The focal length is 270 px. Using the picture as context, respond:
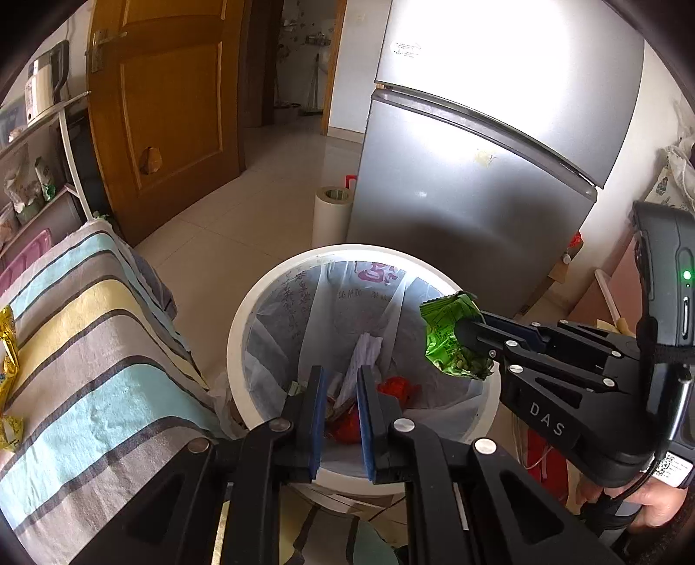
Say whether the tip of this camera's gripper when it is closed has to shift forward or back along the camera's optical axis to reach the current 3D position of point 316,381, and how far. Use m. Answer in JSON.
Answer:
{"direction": "back", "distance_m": 0.025}

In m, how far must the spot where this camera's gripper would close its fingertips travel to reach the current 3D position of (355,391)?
0.203

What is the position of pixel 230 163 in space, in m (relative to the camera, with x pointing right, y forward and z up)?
(-0.619, 1.203, 0.758)

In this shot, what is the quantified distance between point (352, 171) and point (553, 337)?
166.2 cm

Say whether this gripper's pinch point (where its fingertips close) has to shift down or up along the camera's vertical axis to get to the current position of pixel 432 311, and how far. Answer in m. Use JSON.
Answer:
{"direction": "up", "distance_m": 0.030}

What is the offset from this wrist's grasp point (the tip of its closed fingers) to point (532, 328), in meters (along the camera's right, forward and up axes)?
(0.119, 0.008, 0.019)

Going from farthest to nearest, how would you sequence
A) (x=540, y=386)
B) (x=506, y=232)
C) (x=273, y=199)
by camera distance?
(x=273, y=199)
(x=506, y=232)
(x=540, y=386)

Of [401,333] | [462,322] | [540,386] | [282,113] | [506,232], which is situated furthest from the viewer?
[282,113]

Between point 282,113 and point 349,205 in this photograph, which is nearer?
point 349,205

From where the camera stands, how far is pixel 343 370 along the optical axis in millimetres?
371

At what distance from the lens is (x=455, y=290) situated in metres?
0.264

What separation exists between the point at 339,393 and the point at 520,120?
1.707 ft

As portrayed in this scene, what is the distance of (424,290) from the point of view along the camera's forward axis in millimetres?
292

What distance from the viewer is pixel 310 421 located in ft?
0.266

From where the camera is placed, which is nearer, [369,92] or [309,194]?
[309,194]

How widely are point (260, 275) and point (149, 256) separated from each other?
20.33 inches

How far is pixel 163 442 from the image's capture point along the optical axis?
0.105m

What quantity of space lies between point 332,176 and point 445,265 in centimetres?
116.6

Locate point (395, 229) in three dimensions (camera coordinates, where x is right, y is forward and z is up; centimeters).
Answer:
(11.1, 56.6, 16.5)

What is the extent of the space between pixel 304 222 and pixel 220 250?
1.249ft

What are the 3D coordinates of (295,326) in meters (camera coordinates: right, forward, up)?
(-0.057, 0.305, -0.026)

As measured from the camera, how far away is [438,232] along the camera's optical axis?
519 millimetres

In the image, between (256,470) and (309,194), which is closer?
(256,470)

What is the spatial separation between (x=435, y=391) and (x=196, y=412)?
0.260m

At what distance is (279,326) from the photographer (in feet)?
0.913

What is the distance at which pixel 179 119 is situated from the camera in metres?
0.765

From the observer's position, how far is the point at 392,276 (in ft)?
0.990
